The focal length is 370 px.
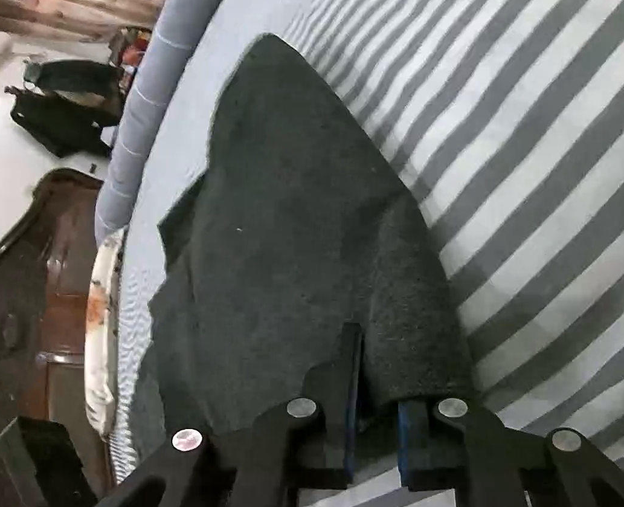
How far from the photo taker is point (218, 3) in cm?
80.9

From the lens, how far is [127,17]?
264.1cm

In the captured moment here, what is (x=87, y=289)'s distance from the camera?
58.66 inches

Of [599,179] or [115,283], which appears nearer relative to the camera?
[599,179]

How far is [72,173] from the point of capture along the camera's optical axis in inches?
76.56

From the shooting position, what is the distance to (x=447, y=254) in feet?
0.365

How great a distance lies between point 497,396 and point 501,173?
0.066 meters

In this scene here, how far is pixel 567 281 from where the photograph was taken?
7.7cm

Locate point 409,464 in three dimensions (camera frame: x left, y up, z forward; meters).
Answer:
(-0.018, -0.042, 0.063)

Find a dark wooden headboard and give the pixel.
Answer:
(28,313)

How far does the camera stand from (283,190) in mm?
168

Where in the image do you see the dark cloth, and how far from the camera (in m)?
(289, 223), 0.161 m

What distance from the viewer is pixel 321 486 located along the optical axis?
66 millimetres

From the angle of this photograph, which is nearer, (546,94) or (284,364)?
(546,94)

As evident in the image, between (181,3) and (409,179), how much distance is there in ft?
3.307

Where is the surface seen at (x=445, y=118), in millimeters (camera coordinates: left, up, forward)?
(-45, 46, 115)

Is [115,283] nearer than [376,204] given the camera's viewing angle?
No

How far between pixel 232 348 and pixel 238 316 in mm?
19

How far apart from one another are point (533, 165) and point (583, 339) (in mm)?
50
